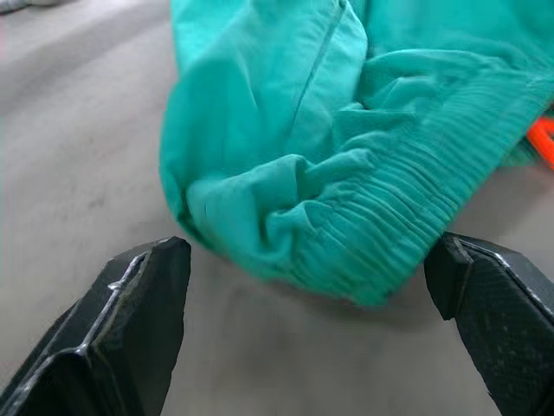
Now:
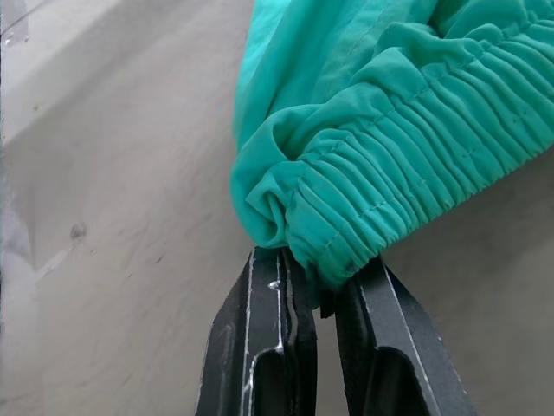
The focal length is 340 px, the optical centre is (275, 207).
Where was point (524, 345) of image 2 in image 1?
out of view
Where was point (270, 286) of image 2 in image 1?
moved
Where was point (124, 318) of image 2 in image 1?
out of view
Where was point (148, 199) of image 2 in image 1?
out of view
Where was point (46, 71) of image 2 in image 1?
out of view
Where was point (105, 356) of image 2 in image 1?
out of view
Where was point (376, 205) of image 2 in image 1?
moved
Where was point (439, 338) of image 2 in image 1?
on the gripper
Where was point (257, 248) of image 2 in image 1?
on the gripper
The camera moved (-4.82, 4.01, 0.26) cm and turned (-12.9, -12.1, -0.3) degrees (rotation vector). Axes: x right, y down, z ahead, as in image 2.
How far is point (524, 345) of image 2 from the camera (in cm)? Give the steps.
Match in image 1: out of view, so can't triangulate
Depth: about 8.1 cm
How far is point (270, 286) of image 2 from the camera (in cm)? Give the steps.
Match in image 1: it moved, so can't triangulate
Depth: about 6.6 cm
